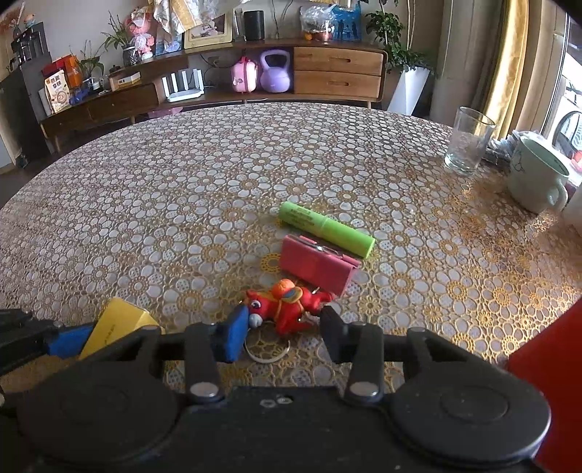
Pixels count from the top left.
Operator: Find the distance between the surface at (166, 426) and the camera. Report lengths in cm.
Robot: 4.2
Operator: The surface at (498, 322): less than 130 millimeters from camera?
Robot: nope
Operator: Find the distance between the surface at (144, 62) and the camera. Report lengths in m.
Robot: 1.251
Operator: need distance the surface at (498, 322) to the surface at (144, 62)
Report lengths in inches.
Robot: 77.7
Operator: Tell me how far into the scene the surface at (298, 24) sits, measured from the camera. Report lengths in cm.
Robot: 126.7
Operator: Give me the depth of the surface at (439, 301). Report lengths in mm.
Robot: 176
